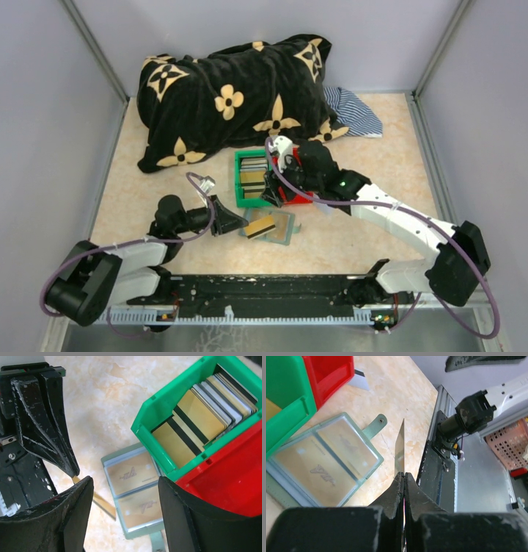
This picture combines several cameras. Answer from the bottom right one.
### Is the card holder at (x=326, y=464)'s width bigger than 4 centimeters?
Yes.

